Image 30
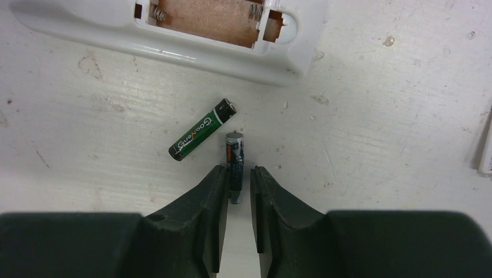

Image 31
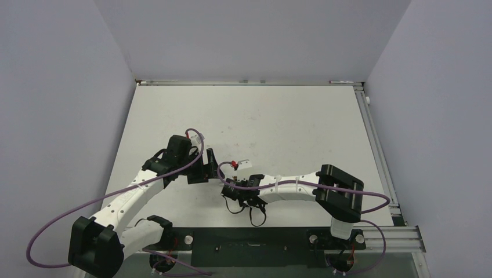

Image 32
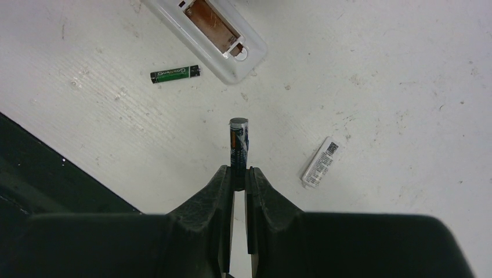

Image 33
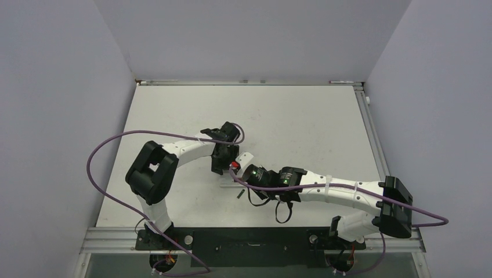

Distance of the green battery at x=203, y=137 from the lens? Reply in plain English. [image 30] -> The depth is 13.6cm.
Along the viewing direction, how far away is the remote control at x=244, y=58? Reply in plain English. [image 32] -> Its depth is about 23.6cm.
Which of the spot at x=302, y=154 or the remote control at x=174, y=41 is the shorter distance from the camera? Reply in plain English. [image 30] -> The remote control at x=174, y=41 is the nearer one.
